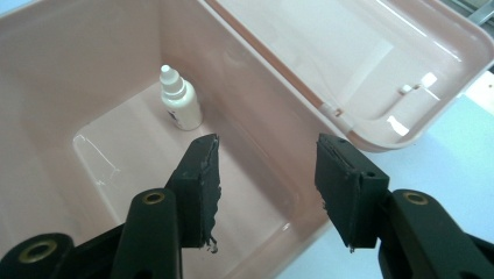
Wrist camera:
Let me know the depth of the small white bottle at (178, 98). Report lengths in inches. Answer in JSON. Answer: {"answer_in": 8.4}
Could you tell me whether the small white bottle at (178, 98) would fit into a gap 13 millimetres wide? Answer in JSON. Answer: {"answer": false}
